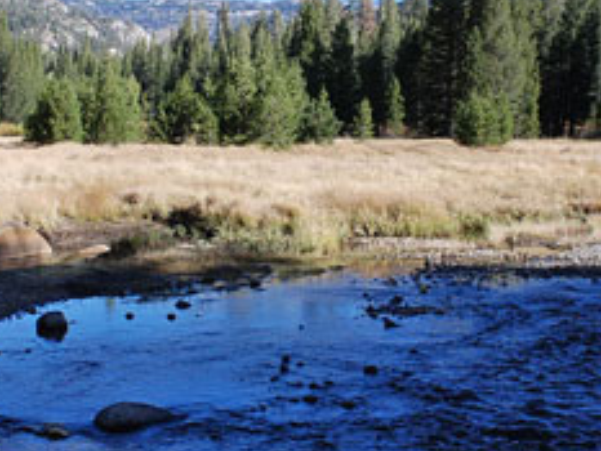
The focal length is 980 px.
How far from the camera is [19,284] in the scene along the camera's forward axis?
67.5ft

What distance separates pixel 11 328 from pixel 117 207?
47.3ft

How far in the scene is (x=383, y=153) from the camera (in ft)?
183

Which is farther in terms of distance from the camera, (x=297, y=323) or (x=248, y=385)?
(x=297, y=323)

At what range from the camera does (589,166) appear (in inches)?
1771

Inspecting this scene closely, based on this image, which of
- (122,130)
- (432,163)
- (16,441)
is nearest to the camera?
(16,441)

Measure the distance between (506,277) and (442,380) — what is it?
865 cm

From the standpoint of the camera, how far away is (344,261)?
24049 millimetres

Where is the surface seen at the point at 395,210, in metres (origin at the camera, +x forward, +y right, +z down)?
(30.83, 2.98, -0.52)

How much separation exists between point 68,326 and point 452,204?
1721 centimetres

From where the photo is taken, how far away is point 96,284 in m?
20.9

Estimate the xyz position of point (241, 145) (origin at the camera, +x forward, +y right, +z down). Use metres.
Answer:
(62.62, -3.85, -5.19)

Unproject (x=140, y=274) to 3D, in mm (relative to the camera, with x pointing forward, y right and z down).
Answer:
(22337, -3662, 1101)

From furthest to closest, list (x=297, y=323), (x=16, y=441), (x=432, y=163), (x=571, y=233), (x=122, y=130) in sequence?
(x=122, y=130) → (x=432, y=163) → (x=571, y=233) → (x=297, y=323) → (x=16, y=441)

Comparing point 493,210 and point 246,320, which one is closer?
point 246,320

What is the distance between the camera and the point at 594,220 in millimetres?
30150

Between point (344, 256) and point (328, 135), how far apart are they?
40.8 meters

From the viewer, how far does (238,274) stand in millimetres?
22508

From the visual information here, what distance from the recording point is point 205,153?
5210 centimetres

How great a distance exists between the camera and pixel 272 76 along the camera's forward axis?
62.3 meters

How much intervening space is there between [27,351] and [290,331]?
424 cm

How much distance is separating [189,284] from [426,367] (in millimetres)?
8520

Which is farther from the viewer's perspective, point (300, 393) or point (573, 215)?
point (573, 215)
